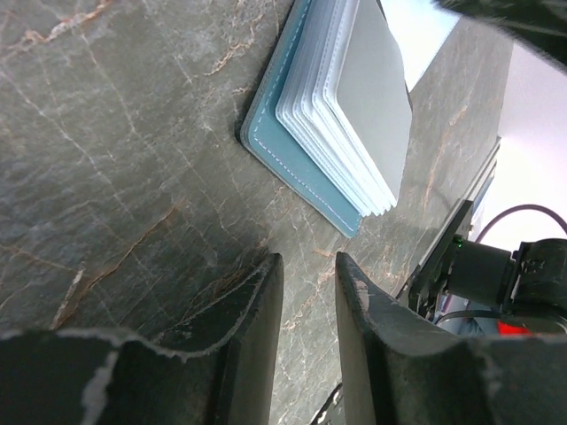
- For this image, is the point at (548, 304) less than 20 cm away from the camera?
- No
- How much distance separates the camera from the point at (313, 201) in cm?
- Approx. 15.5 cm
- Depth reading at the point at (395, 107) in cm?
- Approx. 16.5 cm
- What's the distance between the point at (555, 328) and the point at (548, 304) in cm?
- Approx. 2.2 cm
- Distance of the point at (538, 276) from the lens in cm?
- Approx. 33.0 cm
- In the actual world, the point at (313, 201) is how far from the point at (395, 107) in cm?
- Approx. 5.7 cm
